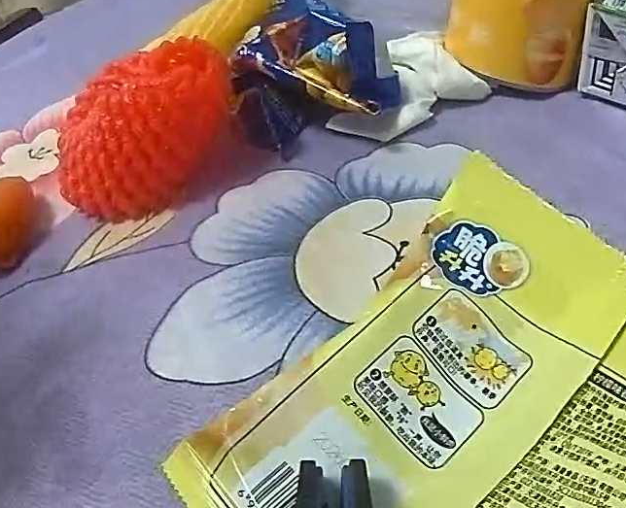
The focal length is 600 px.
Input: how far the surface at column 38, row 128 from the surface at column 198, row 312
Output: Approximately 221mm.
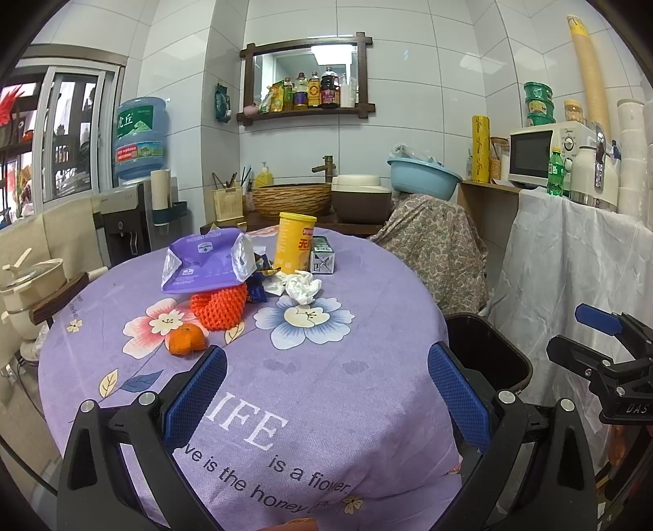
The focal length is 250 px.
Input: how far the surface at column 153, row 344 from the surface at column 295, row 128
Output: Approximately 1318mm.
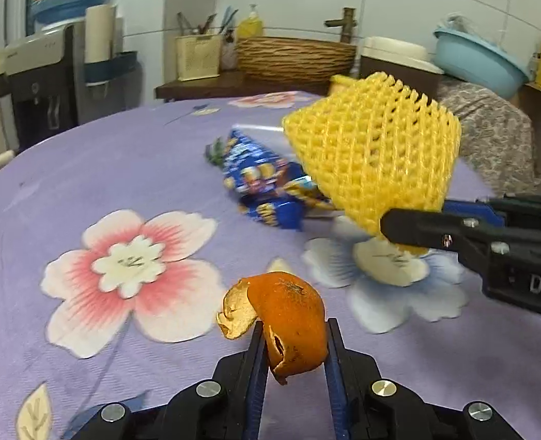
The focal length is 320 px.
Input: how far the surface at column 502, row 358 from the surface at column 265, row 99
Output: Approximately 548mm.
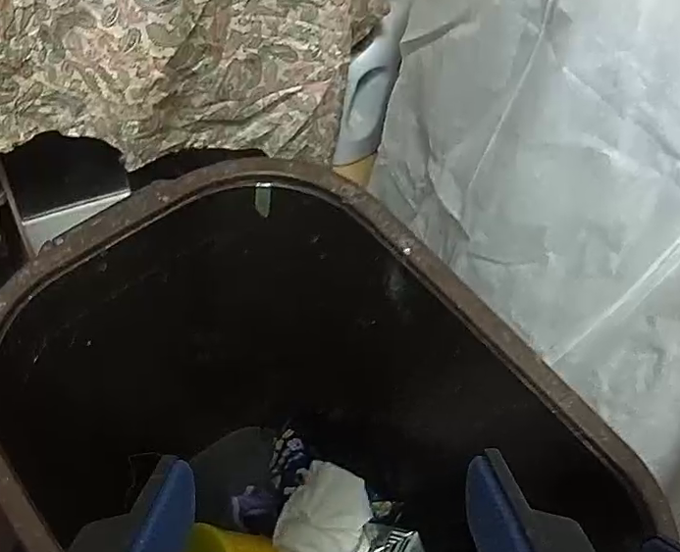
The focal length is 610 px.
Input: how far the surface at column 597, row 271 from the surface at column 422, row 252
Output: Approximately 169mm.
